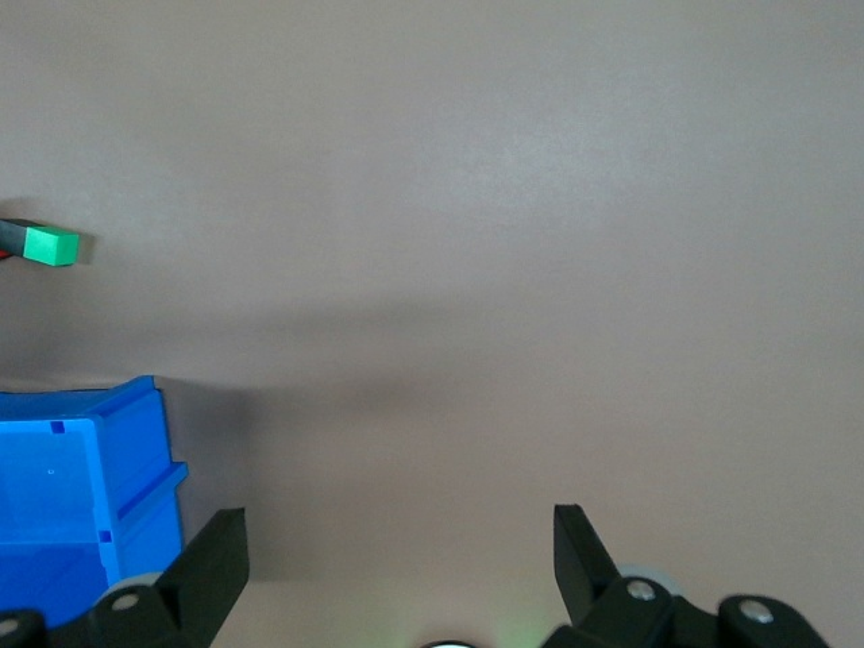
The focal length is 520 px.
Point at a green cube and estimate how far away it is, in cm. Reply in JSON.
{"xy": [56, 246], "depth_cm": 56.7}
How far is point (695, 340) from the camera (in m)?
0.603
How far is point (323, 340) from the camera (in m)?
0.623
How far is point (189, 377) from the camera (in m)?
0.638
